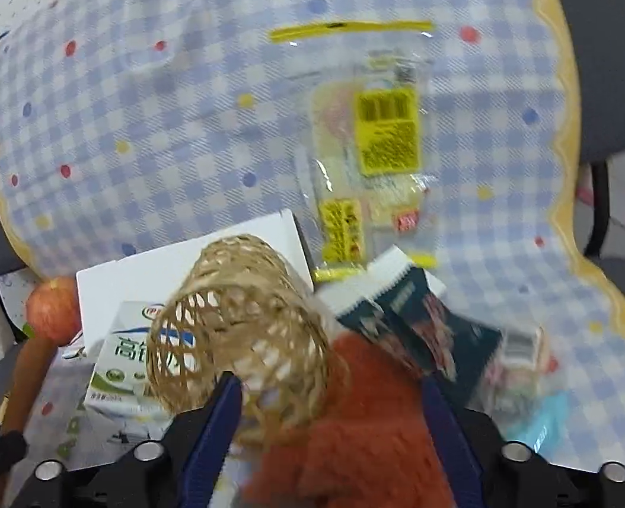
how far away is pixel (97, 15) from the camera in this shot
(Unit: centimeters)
I'd estimate 22.8 centimeters.
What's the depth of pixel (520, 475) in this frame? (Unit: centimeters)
Maybe 5.7 centimeters.
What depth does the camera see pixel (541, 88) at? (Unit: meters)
Around 0.236 meters.
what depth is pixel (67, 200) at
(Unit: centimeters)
About 28.9 centimeters from the camera.
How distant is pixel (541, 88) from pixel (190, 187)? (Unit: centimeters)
Estimated: 30.3 centimeters.
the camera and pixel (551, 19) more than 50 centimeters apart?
no
